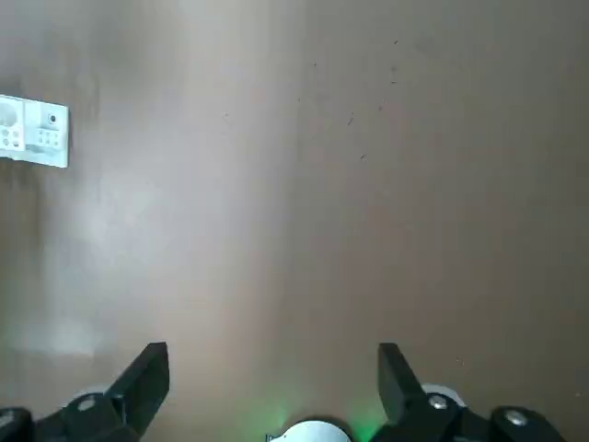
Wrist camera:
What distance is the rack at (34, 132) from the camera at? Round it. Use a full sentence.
The camera is separated from the rack at (34, 132) by 56 cm.
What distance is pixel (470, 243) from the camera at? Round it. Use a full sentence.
The camera is separated from pixel (470, 243) by 58 cm.
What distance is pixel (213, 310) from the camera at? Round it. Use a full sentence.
The camera is separated from pixel (213, 310) by 63 cm.
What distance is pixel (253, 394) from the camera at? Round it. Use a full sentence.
The camera is separated from pixel (253, 394) by 67 cm.
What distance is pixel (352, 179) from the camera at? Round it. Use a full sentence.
The camera is separated from pixel (352, 179) by 57 cm.
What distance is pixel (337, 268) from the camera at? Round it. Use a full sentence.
The camera is separated from pixel (337, 268) by 60 cm.
